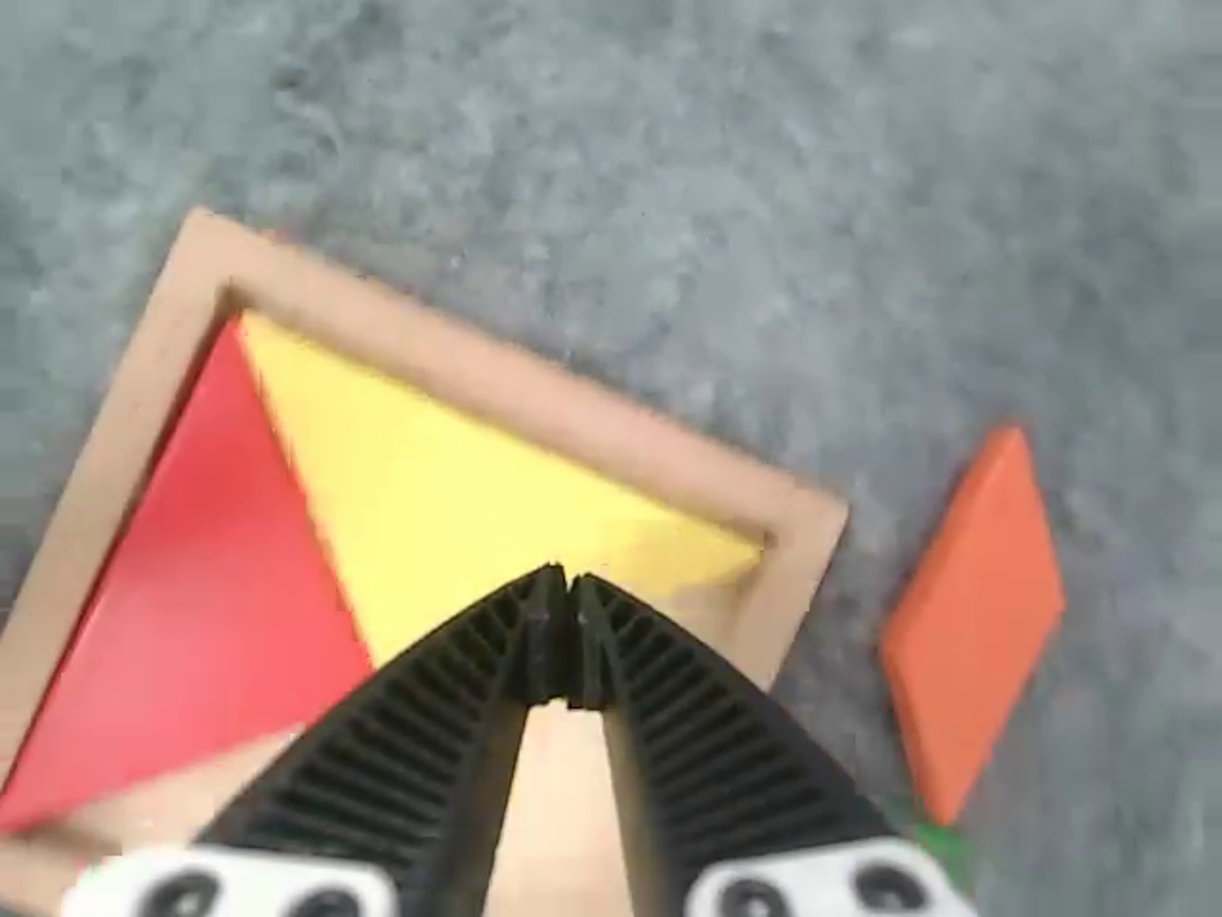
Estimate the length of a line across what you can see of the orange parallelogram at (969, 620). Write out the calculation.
Real span ≈ 2.6 cm
Edges: (904, 587), (1038, 655)
Span in the image = √((1038 - 904)² + (655 - 587)²) = 150 px
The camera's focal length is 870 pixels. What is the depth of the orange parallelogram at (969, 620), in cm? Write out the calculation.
Distance = focal length · real span / span in the image = 870 · 2.6 / 150 = 15.1 cm
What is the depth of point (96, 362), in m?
0.15
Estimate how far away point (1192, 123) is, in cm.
16.6
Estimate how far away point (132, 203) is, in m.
0.15
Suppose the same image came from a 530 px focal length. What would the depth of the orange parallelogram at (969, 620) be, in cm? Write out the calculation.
Distance = focal length · real span / span in the image = 530 · 2.6 / 150 = 9.2 cm
